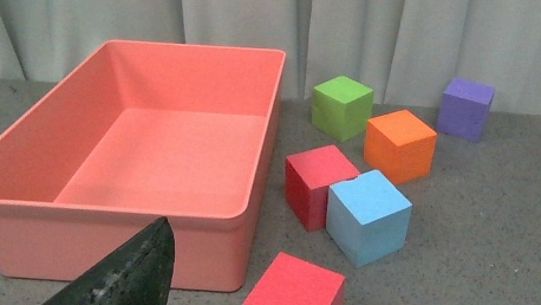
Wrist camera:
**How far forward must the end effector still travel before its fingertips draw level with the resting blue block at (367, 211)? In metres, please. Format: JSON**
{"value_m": 0.266}

